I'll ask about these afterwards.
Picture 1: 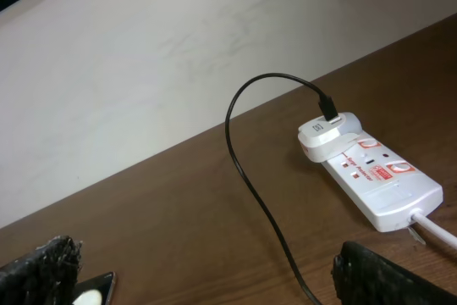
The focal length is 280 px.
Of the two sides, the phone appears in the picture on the left.
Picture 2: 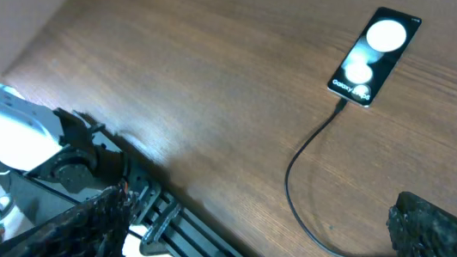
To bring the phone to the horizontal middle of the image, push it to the left.
